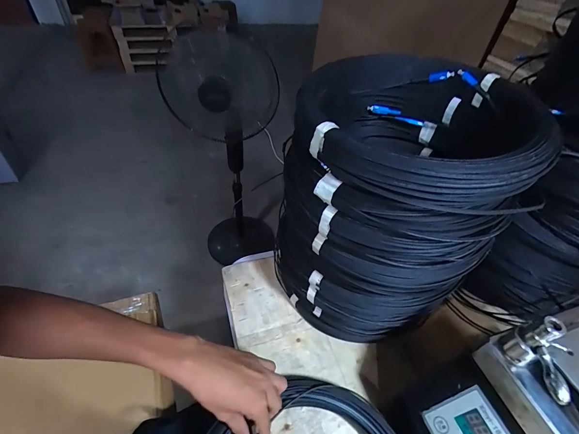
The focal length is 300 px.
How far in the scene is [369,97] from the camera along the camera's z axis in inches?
18.94

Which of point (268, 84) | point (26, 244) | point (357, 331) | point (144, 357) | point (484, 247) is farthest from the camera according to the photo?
point (26, 244)

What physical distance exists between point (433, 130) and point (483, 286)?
1.403 feet

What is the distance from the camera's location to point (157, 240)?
1.694 metres

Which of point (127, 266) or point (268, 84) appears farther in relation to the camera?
point (127, 266)

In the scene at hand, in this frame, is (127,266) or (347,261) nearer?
(347,261)

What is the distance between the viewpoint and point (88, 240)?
1.700 metres

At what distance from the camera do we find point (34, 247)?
1.621 m

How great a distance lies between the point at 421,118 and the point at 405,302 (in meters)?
0.303

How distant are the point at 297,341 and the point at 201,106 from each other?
83.7 centimetres

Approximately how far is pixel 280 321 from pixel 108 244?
150.1cm

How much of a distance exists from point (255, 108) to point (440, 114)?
0.708 meters

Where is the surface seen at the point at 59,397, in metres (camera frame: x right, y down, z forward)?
(-0.416, 0.327, 0.543)

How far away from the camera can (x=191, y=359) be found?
13.97 inches

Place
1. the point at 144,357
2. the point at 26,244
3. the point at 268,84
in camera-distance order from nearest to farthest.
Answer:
the point at 144,357 → the point at 268,84 → the point at 26,244

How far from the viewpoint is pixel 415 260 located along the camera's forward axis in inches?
14.54

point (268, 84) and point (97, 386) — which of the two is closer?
point (97, 386)

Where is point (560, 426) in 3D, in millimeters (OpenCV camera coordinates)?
(256, 198, 283)

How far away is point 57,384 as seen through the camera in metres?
0.548

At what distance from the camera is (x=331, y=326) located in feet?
1.782

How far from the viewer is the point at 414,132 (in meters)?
0.527

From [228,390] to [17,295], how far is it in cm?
27.1

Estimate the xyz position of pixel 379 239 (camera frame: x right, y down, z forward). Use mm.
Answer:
(105, 26, 349)
